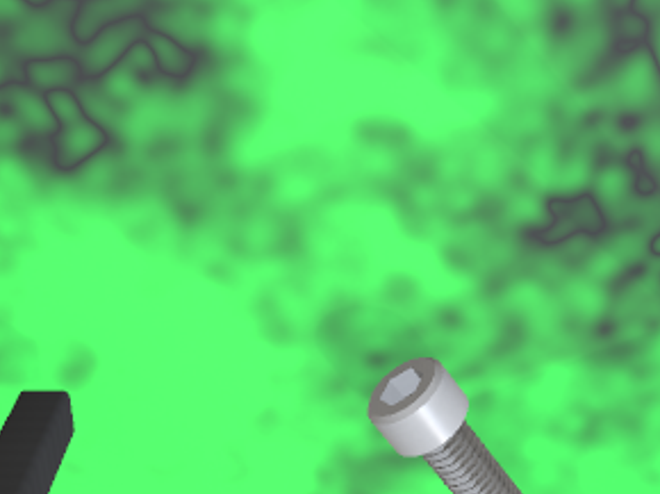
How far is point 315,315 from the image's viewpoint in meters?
0.145

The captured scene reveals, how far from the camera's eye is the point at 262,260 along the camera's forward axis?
5.57 inches

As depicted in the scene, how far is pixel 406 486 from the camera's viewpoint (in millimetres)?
158

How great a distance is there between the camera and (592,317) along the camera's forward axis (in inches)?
5.70

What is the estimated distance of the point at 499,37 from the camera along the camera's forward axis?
12.8 centimetres

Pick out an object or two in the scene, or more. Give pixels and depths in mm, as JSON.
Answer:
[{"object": "bolt", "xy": [451, 449], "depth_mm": 143}]

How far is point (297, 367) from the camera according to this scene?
14.9 centimetres
